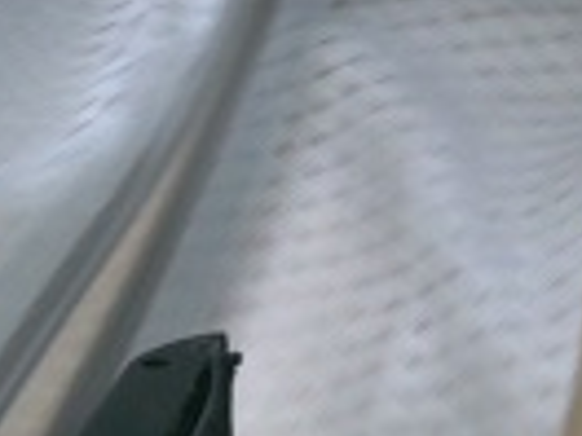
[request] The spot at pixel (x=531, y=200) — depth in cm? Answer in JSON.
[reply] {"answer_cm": 18.7}
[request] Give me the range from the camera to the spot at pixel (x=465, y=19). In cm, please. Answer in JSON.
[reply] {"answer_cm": 21.5}
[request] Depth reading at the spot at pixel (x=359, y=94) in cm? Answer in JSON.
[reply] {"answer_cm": 20.3}
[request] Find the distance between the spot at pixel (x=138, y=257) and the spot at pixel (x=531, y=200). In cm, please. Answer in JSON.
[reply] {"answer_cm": 7.6}
